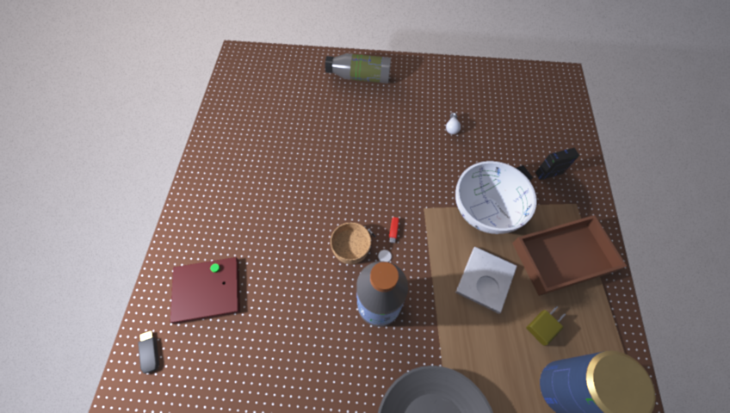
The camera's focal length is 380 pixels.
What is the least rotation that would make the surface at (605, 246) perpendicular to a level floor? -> 3 deg
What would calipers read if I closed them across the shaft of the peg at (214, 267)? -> 0.01 m
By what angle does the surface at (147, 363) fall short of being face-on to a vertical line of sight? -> 2 deg
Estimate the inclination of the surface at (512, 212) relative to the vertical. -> 47 deg
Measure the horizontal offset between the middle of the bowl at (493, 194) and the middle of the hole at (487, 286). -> 0.13 m
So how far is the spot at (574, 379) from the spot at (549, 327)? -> 0.10 m
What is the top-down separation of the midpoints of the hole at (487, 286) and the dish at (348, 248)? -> 0.20 m
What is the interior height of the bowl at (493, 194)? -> 0.05 m
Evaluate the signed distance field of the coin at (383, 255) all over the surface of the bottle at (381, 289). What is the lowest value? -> 0.03 m
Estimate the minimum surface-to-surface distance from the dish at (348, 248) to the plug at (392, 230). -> 0.03 m
